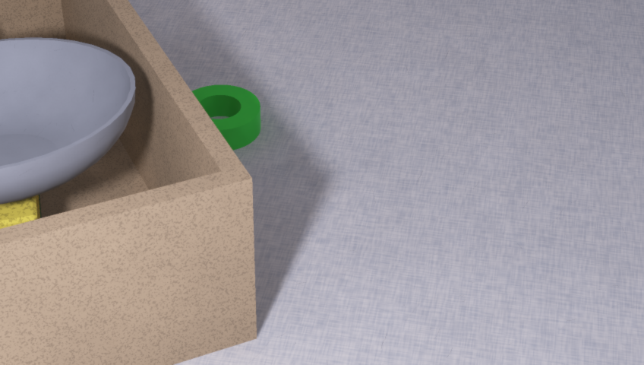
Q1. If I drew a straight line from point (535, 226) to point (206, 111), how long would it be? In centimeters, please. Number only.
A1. 26.1

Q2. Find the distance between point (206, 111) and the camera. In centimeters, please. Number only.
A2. 93.4

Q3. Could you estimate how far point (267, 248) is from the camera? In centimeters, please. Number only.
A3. 81.9

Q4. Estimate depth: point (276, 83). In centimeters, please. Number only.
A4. 97.9

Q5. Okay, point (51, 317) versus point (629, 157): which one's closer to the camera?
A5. point (51, 317)

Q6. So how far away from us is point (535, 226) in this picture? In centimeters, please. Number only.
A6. 84.0

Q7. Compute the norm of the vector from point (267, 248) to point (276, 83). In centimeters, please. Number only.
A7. 20.0

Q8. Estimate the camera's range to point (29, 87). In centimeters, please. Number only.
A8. 81.1

